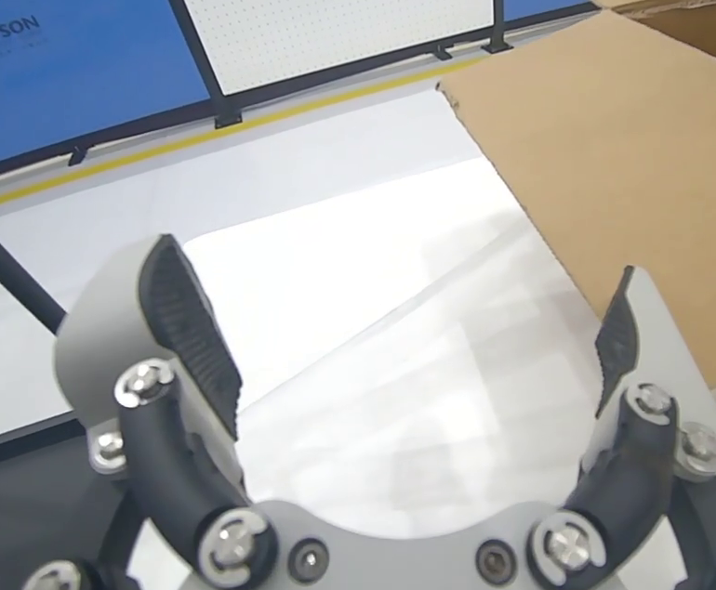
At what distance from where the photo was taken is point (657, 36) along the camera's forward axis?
20.4 centimetres

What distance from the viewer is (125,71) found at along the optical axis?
196.6 centimetres

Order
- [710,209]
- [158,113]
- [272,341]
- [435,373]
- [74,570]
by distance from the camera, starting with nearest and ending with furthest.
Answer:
[74,570] < [710,209] < [435,373] < [272,341] < [158,113]

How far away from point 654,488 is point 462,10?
2612 mm

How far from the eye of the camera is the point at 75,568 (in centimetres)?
7.5

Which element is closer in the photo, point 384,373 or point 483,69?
point 483,69

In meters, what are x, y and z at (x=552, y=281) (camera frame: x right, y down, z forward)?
(0.143, -0.009, 0.316)

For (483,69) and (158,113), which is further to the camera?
(158,113)

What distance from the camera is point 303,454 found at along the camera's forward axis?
0.906 ft

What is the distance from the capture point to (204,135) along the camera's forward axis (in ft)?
7.12

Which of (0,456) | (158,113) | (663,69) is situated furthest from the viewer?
(158,113)

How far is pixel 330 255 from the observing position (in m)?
0.39

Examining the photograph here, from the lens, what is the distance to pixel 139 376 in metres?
0.08

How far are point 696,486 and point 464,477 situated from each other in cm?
18.1

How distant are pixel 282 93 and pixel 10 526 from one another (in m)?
2.11

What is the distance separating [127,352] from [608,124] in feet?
0.66

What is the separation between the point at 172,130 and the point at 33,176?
2.246 feet

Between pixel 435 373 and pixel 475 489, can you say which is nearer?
pixel 475 489

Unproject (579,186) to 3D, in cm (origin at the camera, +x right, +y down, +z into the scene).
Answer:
(8.8, -4.3, 16.7)

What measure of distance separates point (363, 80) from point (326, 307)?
2.26 metres

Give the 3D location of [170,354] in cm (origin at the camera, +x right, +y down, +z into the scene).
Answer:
(-3.6, 1.1, 9.0)

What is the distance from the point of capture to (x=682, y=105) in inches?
6.72

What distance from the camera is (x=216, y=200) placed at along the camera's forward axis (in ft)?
5.74
